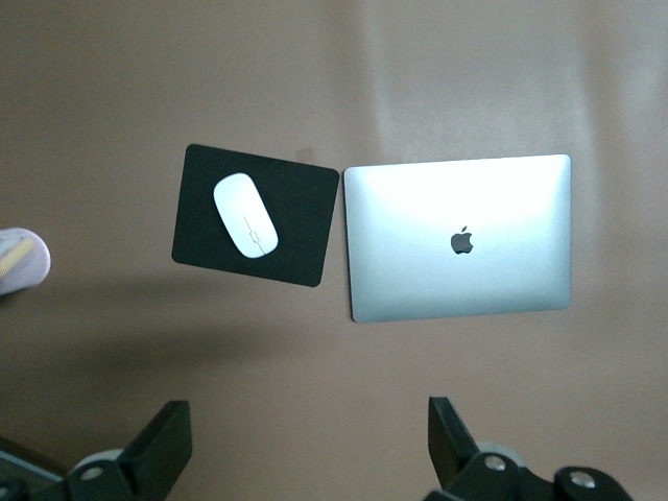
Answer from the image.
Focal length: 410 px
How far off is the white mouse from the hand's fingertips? Close to 39.3 cm.
